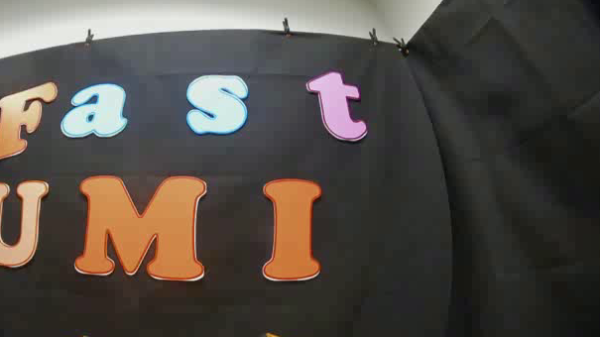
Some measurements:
camera to pixel column 60, row 253 distance pls
(in metres) Tell me briefly.
Answer:
Maybe 0.707 m.
If you measured from the camera, how much farther would pixel column 337, row 65 be than pixel column 334, row 324 (metres)? Tell me briefly.
Answer:
Around 0.410 m, I think.
Using depth, how far is pixel column 294, row 192 from pixel column 295, row 206 (metres)? Tell me briefly.
Answer:
Approximately 0.046 m.
Is pixel column 269, row 171 less than 0.59 m out from the lens? Answer yes or no.
Answer:
No.
Checking: how far is pixel column 373, row 152 from my camera right now (metres)? Tell me briefly.
Answer:
Somewhere near 1.070 m.
Less than 0.56 m from the camera: is that where pixel column 294, row 192 is? Answer yes or no.
Answer:
No.
